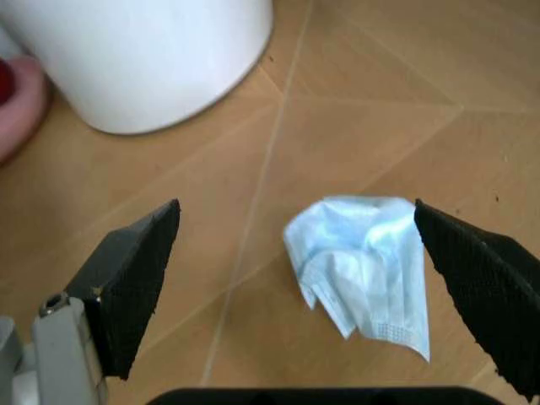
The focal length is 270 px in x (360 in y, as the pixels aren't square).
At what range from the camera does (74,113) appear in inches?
16.18

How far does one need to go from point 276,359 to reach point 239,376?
31 millimetres

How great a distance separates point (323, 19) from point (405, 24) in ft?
0.367

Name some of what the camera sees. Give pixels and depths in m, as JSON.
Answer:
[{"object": "crumpled light-blue face mask", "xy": [364, 271], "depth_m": 0.200}]

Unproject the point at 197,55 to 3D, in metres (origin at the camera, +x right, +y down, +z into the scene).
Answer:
(-0.081, -0.131, 0.316)

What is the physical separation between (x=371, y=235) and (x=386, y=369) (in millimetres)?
74

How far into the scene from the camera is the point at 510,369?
0.076 metres

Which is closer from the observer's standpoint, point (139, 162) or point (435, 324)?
point (435, 324)

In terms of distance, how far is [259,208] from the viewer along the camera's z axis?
27.7 cm

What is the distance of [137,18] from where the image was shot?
270mm

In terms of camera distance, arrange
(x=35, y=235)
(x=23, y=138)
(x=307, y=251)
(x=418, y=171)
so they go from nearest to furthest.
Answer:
(x=307, y=251) → (x=418, y=171) → (x=35, y=235) → (x=23, y=138)

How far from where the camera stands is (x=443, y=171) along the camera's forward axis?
0.258m

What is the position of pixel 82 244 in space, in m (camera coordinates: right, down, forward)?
(-0.205, 0.033, 0.299)

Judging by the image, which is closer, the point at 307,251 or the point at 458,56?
the point at 307,251

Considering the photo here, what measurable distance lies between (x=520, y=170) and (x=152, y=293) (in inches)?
12.35

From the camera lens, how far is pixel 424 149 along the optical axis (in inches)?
10.73

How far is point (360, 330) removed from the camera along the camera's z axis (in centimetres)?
19.9

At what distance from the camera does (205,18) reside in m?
0.301
